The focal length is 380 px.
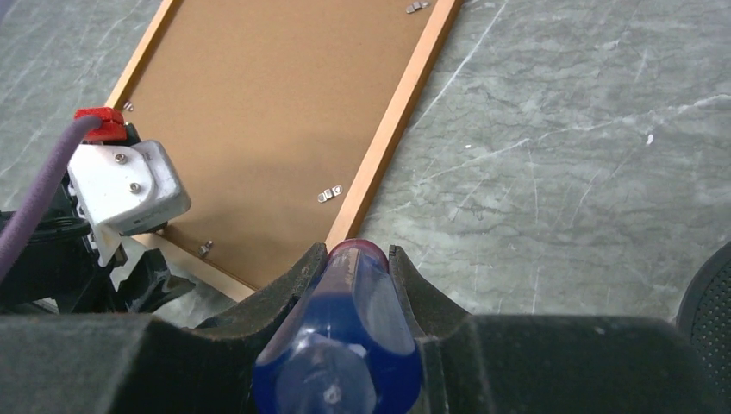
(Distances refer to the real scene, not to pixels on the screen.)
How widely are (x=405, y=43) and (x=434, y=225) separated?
0.547 ft

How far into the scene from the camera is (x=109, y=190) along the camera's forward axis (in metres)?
0.193

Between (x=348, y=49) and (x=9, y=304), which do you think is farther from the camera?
(x=348, y=49)

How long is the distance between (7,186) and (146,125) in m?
0.227

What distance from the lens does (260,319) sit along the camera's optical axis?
0.246 feet

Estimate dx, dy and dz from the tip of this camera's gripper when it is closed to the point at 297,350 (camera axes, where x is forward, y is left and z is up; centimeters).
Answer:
(-9.1, 0.6, -0.4)

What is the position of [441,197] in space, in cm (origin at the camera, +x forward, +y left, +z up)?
(30.4, -5.6, 0.7)

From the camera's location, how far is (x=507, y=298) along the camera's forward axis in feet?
0.895

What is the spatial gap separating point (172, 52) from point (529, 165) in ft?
1.305

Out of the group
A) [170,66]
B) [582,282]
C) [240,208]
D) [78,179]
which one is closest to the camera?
[78,179]

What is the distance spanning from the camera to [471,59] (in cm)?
32.5

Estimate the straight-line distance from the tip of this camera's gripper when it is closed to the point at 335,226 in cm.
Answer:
16.0

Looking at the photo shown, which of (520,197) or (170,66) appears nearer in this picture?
(520,197)

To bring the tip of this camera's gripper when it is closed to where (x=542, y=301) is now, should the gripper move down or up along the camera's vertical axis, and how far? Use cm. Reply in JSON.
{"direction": "down", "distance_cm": 5.0}

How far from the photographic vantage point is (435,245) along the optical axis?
0.972 feet

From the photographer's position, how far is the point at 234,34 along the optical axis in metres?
0.398

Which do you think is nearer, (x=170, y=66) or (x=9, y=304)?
(x=9, y=304)

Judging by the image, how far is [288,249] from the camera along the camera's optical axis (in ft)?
1.052

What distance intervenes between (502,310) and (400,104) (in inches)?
7.11

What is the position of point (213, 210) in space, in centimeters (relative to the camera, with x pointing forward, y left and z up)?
(35.2, 15.0, -0.5)

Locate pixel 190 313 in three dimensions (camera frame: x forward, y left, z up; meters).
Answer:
(0.345, 0.168, -0.100)

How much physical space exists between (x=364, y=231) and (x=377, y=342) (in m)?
0.255

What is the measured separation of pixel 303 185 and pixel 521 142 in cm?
18.6

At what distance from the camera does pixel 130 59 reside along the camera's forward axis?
453mm

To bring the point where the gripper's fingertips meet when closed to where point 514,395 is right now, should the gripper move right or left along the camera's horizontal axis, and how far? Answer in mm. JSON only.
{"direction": "right", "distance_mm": 17}

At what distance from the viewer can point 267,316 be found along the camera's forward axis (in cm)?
7.7

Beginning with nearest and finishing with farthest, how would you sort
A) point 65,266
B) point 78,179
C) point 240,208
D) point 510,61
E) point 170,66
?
point 78,179 → point 65,266 → point 510,61 → point 240,208 → point 170,66
